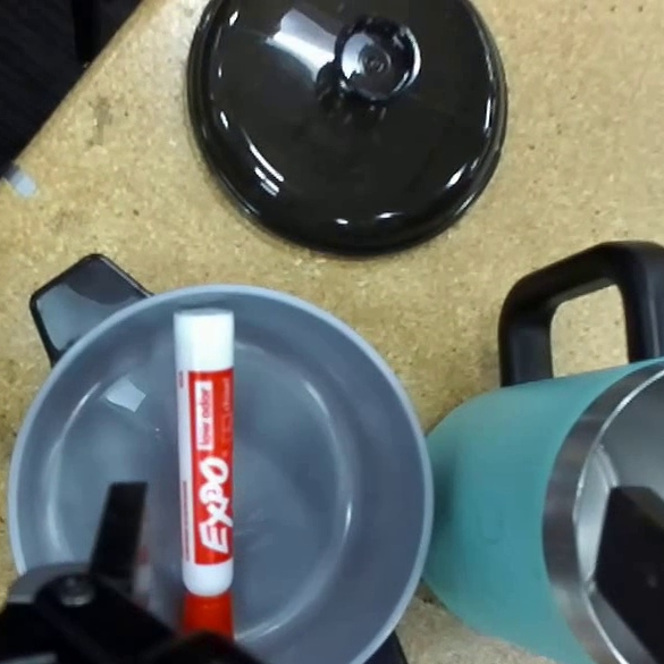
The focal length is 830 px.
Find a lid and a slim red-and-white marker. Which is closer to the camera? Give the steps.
Lid: at (347, 92), depth: about 29.1 cm
Slim red-and-white marker: at (202, 325), depth: about 23.9 cm
Compare the depths: 23.9 < 29.1
Answer: slim red-and-white marker
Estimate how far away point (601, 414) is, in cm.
21.3
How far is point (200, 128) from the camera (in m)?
0.303
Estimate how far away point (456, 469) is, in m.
0.281
